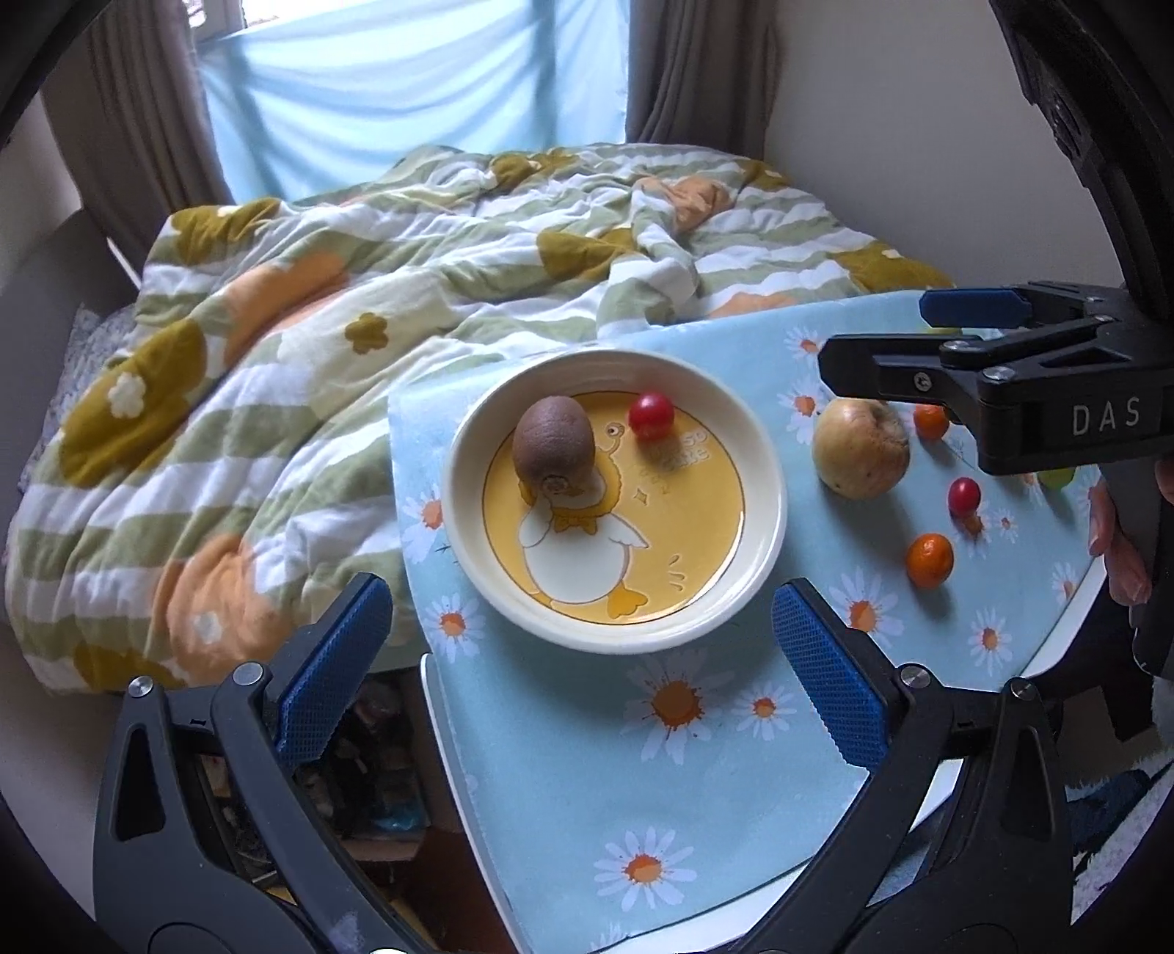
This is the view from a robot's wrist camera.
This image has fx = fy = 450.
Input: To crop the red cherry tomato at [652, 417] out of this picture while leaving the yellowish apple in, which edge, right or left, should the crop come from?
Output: left
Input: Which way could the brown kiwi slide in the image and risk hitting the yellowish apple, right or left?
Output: right
